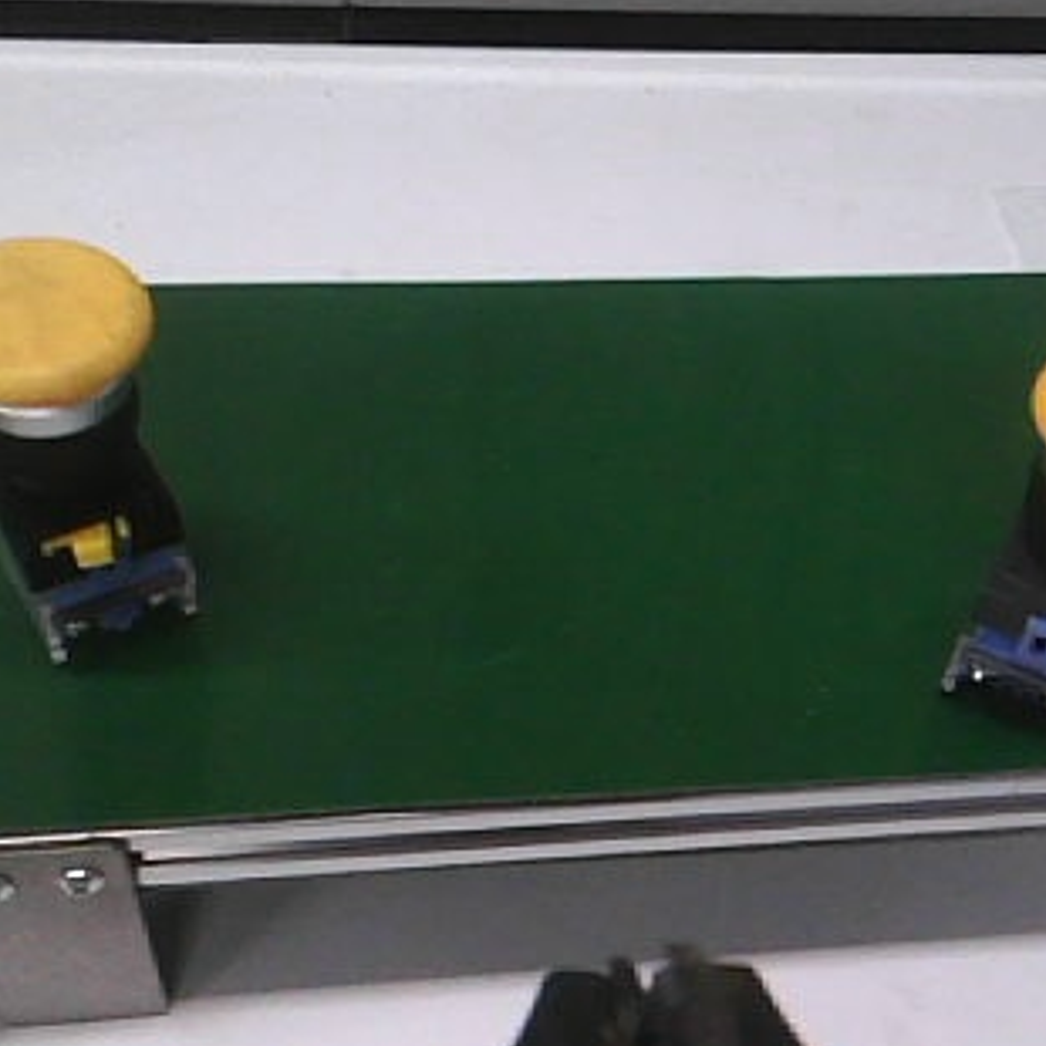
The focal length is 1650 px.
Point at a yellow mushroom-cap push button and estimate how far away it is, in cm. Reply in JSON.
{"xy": [32, 325], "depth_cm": 27.2}
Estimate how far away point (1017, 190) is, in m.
0.550
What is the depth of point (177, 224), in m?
0.503
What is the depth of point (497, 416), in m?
0.373
